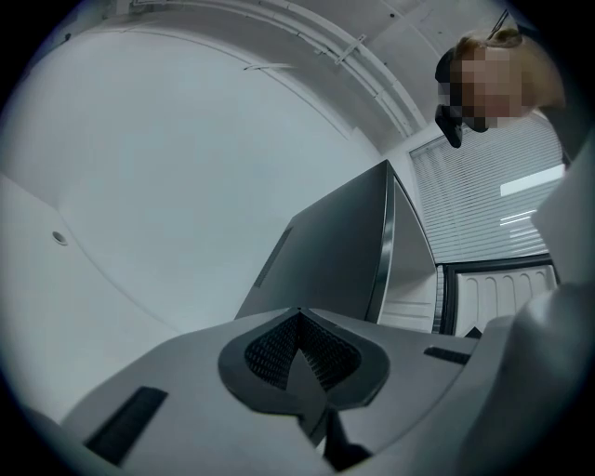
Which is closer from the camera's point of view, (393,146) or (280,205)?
(280,205)

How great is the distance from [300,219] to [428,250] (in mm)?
359

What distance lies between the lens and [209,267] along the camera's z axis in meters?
0.338

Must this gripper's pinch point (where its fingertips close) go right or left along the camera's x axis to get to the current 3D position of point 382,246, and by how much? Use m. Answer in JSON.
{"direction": "right", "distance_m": 0.078}

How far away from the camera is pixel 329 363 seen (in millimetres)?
70

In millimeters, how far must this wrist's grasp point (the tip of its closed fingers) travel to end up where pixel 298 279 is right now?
106

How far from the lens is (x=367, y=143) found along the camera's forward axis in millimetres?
1143

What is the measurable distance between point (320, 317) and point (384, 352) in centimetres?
4.9

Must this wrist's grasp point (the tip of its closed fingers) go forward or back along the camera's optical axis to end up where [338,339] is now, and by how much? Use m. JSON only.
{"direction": "back", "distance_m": 0.045}

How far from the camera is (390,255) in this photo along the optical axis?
5.23 inches

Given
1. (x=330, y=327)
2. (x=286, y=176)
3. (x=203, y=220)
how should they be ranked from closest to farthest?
(x=330, y=327), (x=203, y=220), (x=286, y=176)

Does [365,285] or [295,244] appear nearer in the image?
[365,285]

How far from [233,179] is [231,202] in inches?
3.30

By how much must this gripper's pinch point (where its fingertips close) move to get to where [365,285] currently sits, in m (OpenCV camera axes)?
(0.054, -0.011, 0.007)

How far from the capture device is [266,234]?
439 mm

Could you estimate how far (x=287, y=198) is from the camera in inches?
20.15

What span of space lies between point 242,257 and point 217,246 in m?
0.076

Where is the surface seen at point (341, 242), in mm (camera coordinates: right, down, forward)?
(59, 4, 182)

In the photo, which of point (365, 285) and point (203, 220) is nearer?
point (365, 285)

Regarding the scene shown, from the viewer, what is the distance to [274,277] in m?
0.291

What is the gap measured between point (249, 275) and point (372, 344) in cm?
37.7

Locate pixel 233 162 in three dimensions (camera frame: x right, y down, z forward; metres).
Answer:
(-0.222, -0.271, 0.432)

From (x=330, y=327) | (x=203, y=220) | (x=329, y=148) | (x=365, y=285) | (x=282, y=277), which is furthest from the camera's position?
(x=329, y=148)

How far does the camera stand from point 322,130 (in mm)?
770

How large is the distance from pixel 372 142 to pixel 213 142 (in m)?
1.554

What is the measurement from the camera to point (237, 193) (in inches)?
16.51

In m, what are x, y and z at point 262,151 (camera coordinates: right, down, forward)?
(-0.139, -0.356, 0.504)
